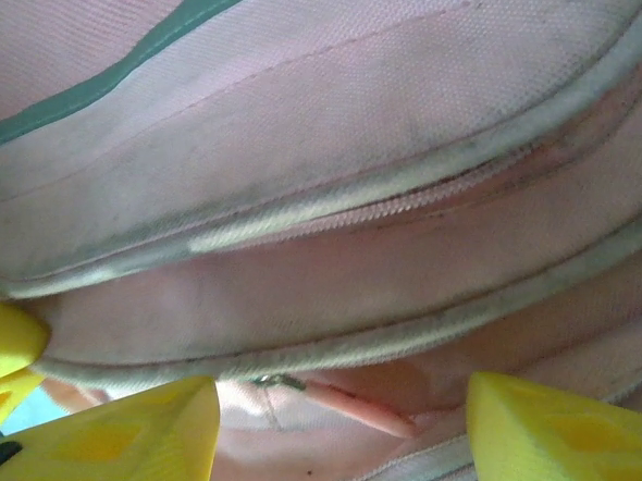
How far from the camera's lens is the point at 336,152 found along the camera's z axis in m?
0.08

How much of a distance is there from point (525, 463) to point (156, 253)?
3.38 inches

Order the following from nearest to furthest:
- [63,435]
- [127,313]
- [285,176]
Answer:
[63,435]
[285,176]
[127,313]

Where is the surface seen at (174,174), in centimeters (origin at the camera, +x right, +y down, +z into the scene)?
(-3.5, -1.6, 10.3)

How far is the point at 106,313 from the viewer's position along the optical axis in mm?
121

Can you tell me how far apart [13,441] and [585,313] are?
0.356 ft

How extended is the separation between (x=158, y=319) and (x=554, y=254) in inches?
3.69

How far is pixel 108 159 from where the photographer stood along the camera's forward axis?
0.386 ft

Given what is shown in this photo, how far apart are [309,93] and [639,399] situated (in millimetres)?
95

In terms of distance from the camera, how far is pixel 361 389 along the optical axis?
0.350 feet

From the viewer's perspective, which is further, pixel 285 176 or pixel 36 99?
pixel 36 99

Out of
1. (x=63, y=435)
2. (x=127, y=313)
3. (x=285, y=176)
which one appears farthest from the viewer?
(x=127, y=313)

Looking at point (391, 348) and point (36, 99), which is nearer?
point (391, 348)

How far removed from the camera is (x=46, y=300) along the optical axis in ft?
0.44

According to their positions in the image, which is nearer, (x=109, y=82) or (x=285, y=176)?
(x=285, y=176)

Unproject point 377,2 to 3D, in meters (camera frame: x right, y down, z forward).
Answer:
(0.011, -0.047, 0.084)

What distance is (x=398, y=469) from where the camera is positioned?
10.6 centimetres

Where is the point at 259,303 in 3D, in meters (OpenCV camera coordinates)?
(-0.014, 0.014, 0.099)

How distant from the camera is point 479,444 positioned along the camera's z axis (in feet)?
0.28

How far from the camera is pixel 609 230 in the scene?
0.276ft

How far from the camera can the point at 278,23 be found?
9.4 centimetres

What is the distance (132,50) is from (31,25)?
34mm
